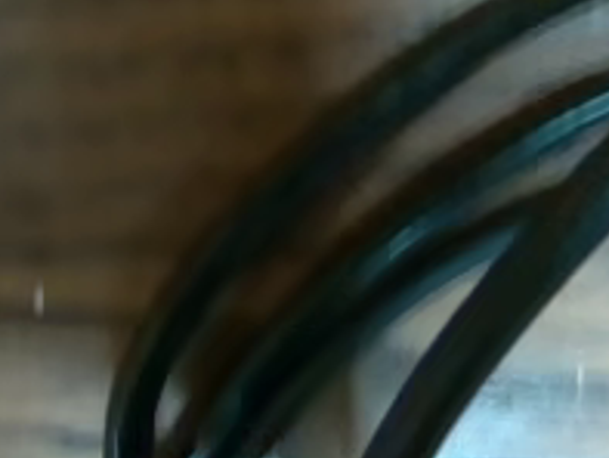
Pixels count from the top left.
The distance between the lens and the spot at pixel x=344, y=218 is 0.097 metres.
The estimated depth of the spot at pixel x=397, y=7 from the camera is 0.090 metres.
The scene depth at the spot at pixel x=190, y=91 is 0.093 metres.
The actual distance between the spot at pixel x=344, y=218 and the spot at pixel x=440, y=116 is close to 0.013 metres.
